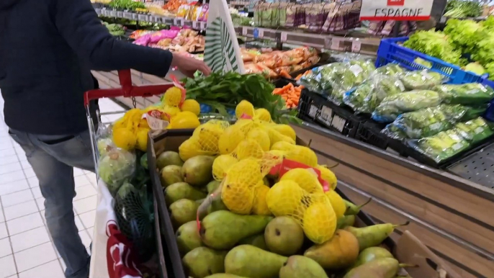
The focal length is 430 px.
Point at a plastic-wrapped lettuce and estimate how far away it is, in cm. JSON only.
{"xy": [433, 119], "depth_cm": 122.3}
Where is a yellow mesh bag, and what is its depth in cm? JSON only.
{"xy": [303, 209], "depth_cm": 60.7}
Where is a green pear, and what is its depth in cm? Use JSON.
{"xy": [230, 228], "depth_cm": 60.7}
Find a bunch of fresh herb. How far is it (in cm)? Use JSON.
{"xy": [236, 93], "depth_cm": 111.9}
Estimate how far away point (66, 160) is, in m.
1.235
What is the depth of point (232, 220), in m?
0.612
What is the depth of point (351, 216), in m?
0.671
